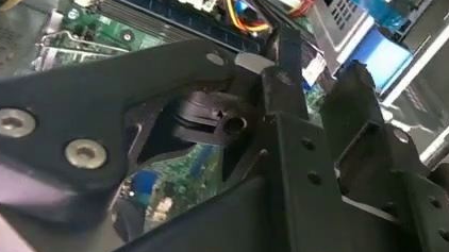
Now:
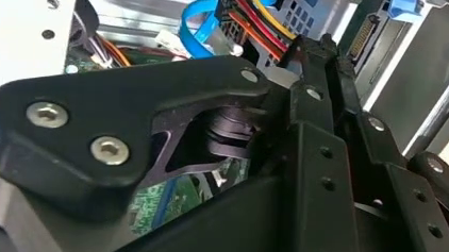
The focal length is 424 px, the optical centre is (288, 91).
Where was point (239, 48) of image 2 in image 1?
out of view
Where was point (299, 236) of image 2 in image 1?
on the gripper
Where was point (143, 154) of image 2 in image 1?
on the gripper
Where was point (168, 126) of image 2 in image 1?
on the gripper
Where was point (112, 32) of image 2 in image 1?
out of view
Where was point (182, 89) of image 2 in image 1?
on the gripper
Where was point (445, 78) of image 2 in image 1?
out of view
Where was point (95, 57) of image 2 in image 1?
out of view
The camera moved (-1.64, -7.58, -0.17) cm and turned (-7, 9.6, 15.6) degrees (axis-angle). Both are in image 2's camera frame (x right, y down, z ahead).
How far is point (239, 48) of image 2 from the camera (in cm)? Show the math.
Same point in image 1: out of view, so can't triangulate
Estimated depth ~ 26.9 cm
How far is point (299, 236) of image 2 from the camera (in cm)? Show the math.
Same point in image 1: it moves with the camera, so can't triangulate
Estimated depth ~ 6.6 cm
